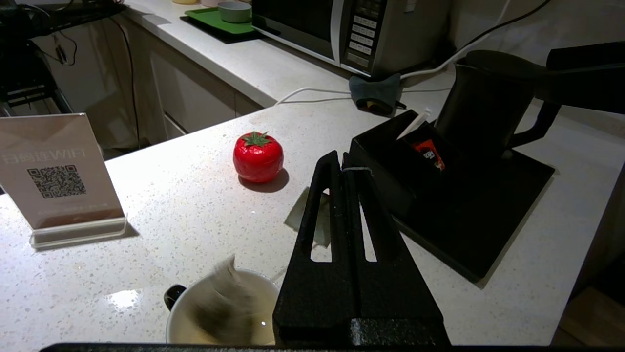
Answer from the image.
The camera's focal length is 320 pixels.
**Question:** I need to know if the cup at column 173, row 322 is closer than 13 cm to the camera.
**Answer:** nope

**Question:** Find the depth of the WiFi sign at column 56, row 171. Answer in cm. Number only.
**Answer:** 34.6

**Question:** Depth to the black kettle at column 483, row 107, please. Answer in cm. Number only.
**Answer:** 51.1

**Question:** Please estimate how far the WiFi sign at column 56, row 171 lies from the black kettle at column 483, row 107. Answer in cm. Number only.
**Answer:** 59.3

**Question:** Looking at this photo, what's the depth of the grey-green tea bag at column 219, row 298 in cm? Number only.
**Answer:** 27.4

